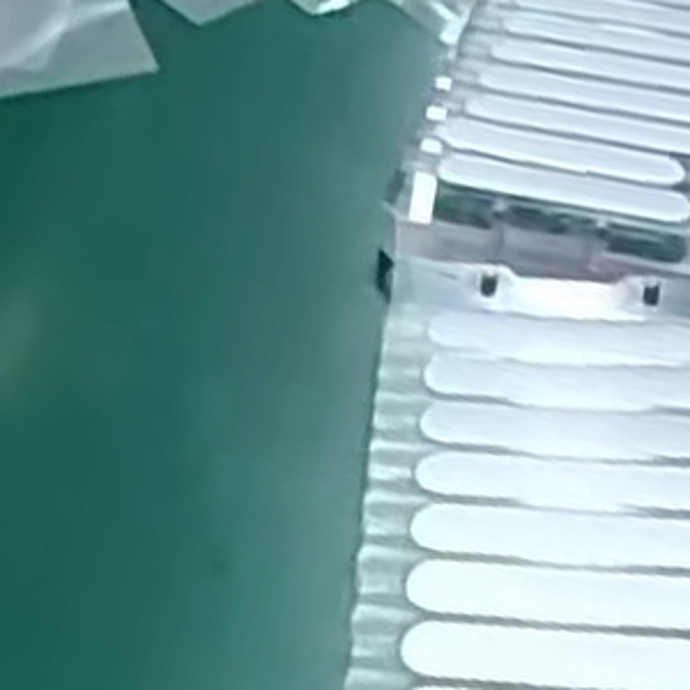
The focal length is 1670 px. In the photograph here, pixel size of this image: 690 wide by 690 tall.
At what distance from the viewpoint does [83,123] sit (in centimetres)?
36.9

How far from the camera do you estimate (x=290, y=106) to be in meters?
0.38

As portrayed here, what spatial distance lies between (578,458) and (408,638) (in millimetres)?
48

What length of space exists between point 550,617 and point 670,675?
2.0 cm

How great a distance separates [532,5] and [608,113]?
0.04 m

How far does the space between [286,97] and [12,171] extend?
0.07 metres

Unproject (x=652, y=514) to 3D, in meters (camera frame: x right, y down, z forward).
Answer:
(0.050, 0.027, 0.272)

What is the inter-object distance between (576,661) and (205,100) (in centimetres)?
17.6

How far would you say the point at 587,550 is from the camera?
0.27 m

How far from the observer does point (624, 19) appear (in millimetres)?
381

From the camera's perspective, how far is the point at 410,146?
1.139ft

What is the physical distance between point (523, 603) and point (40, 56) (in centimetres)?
19.6

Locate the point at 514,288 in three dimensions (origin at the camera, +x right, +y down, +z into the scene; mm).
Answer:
(32, -11, 312)

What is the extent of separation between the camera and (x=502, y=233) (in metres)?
0.32

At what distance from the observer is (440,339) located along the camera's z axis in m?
0.30

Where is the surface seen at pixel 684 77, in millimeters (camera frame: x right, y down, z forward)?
(75, -59, 364)

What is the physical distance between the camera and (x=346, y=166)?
36.1cm

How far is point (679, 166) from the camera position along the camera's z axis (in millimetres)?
342
